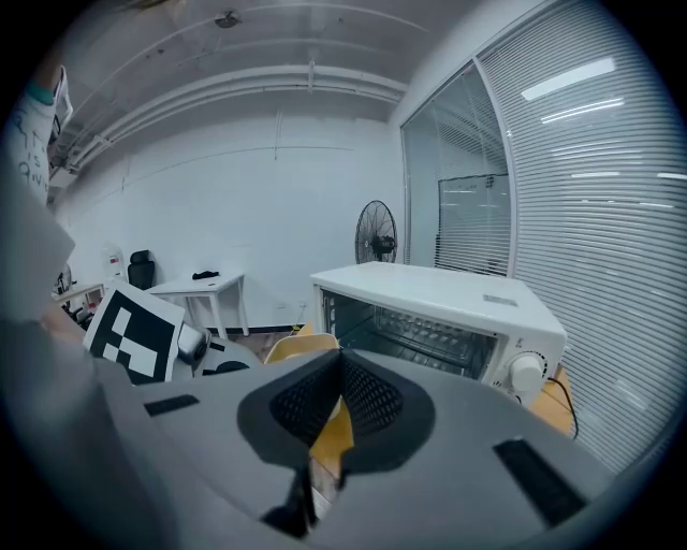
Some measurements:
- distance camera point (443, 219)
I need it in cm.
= 119.0
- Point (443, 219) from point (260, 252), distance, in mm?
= 1825
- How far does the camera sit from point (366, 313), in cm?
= 48.9
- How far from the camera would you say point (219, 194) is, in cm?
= 146.3
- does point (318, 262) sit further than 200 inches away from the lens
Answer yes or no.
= no
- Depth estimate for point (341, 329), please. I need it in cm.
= 40.8
